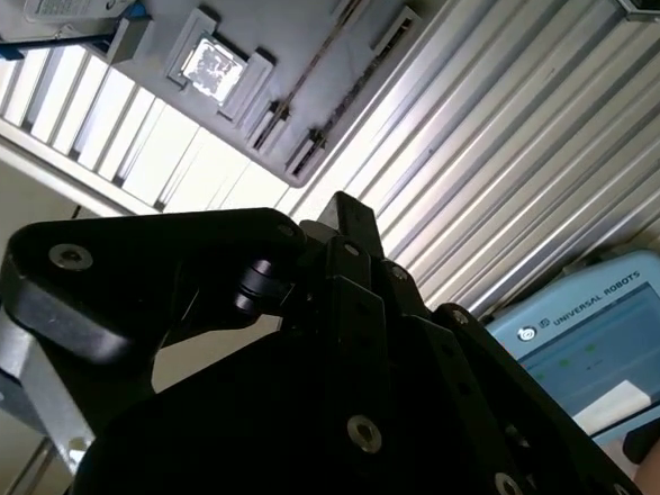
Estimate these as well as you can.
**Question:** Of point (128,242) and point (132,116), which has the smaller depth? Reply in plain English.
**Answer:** Looks like point (128,242).

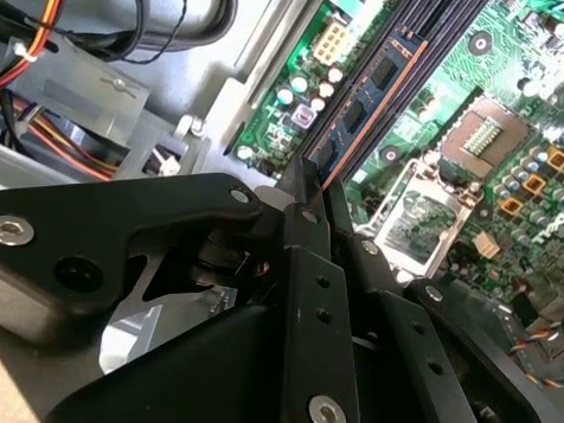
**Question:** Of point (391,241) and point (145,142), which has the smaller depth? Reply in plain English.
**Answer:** Looks like point (145,142).

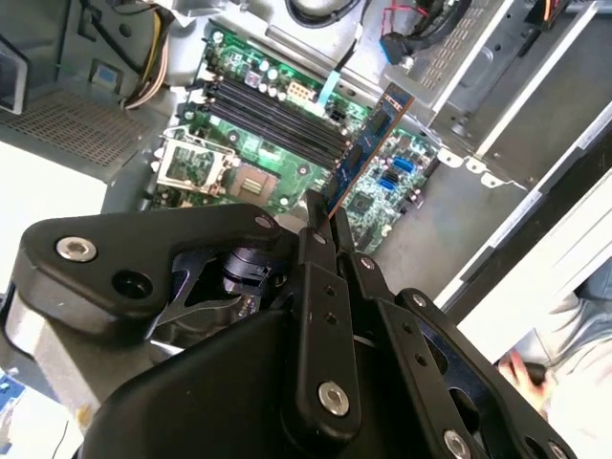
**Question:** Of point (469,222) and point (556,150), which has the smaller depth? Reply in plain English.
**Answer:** Looks like point (556,150).

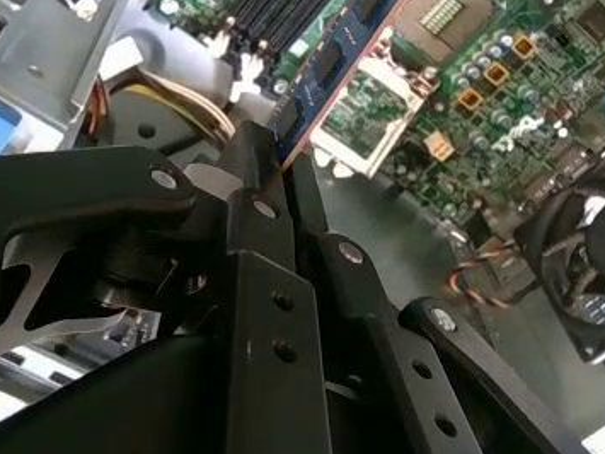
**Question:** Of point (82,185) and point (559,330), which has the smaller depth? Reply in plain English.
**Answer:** Looks like point (82,185).

